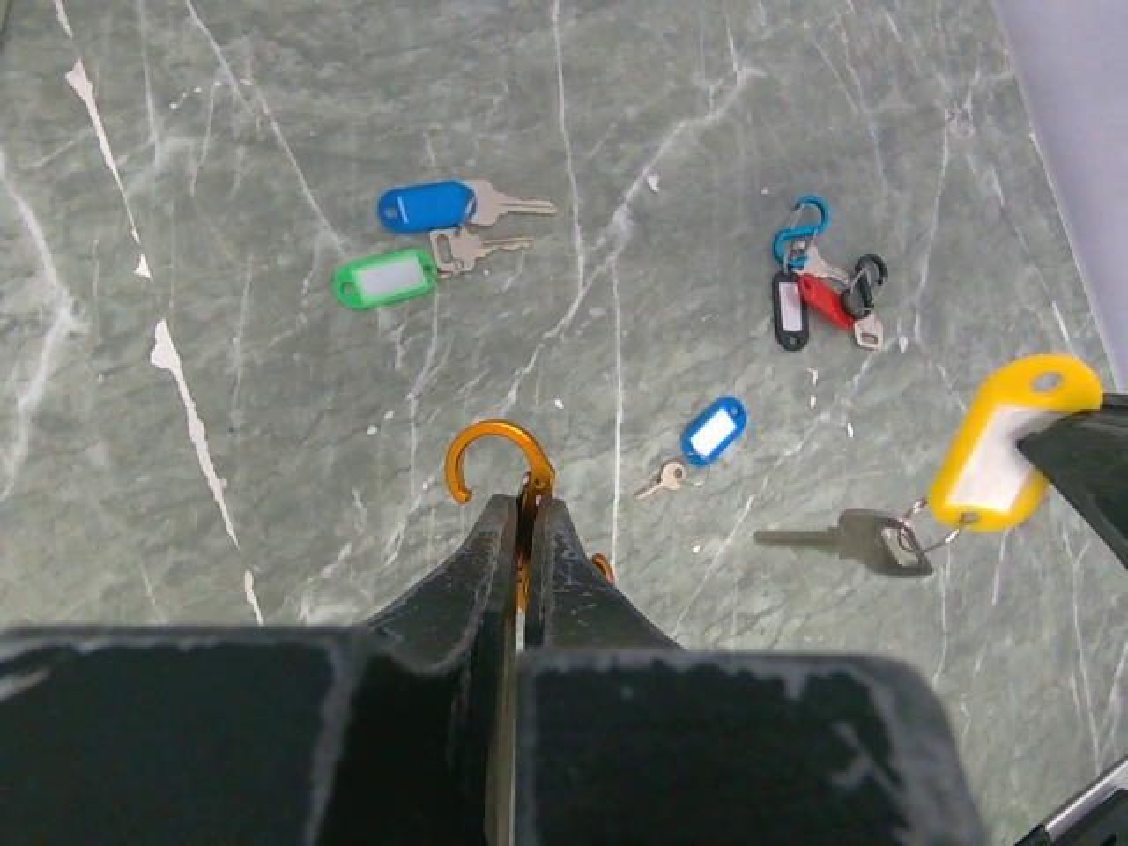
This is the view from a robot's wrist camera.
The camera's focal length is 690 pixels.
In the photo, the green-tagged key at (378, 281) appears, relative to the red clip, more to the left.
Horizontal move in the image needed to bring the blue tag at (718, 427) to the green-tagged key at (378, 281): left.
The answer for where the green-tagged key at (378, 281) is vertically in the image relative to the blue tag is up.
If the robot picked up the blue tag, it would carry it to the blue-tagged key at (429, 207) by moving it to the left in the frame.
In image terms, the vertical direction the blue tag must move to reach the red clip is up.
